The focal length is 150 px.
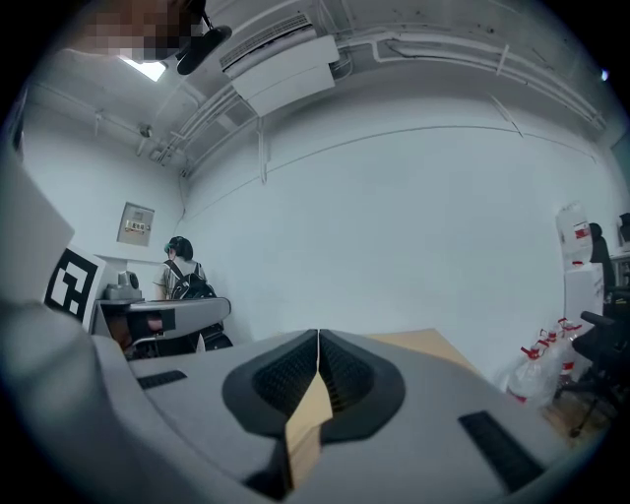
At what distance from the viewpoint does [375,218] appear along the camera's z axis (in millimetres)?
880

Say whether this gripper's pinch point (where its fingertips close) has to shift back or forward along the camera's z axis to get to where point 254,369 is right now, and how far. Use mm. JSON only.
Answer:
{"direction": "back", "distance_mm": 52}

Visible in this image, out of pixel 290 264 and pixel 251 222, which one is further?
pixel 251 222

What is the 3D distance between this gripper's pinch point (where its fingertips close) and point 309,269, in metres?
0.892

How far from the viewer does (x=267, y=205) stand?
1.212 meters

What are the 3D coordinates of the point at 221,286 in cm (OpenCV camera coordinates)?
(-93.8, 31.5, 130.4)

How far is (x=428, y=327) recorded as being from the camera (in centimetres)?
67.9

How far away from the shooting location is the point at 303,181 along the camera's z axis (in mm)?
1111

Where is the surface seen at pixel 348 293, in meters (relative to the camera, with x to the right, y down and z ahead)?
(0.192, 0.237, 0.880)

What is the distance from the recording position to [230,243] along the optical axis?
1.321 meters

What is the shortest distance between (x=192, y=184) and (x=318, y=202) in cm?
233.2

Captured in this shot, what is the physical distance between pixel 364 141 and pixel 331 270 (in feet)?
3.369

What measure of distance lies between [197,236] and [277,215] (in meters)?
1.281

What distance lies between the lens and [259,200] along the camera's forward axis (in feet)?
4.121

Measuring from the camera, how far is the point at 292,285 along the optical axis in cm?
102.6

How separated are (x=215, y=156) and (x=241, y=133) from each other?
57.7 centimetres

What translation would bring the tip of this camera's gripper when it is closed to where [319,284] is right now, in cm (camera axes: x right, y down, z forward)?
(2.0, 14.3, 84.9)

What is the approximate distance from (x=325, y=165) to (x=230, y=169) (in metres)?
1.231

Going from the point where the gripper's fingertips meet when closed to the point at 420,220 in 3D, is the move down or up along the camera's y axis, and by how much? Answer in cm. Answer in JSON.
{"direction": "up", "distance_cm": 25.6}

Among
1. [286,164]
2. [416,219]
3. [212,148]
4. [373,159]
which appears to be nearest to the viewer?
[416,219]

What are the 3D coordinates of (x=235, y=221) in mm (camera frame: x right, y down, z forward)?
(-799, -323, 1335)

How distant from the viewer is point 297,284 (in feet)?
3.325

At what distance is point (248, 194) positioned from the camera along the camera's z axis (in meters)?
1.324

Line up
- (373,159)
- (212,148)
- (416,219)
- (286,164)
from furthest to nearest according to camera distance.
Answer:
1. (212,148)
2. (286,164)
3. (373,159)
4. (416,219)

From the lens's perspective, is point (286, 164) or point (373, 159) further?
point (286, 164)

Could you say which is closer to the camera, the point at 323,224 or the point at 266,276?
the point at 323,224

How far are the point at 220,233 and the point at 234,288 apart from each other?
0.629 meters
